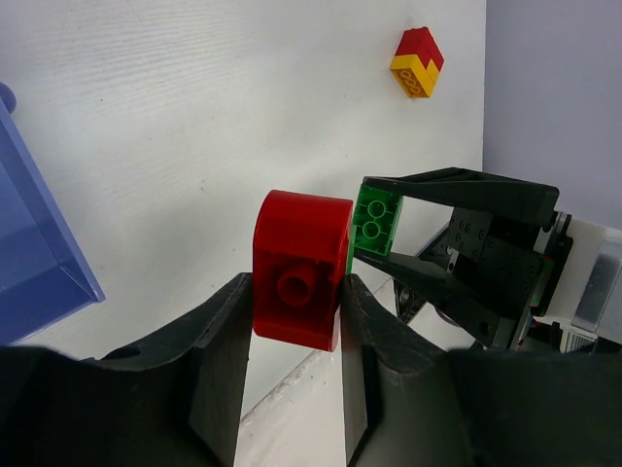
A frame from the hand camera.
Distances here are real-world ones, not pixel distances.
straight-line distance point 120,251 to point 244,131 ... 147 millimeters
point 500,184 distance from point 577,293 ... 73 millimeters
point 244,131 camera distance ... 343 millimeters
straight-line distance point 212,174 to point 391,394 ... 302 millimeters
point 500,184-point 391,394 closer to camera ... Point 391,394
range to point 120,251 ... 289 millimeters
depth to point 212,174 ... 330 millimeters
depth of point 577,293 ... 207 millimeters
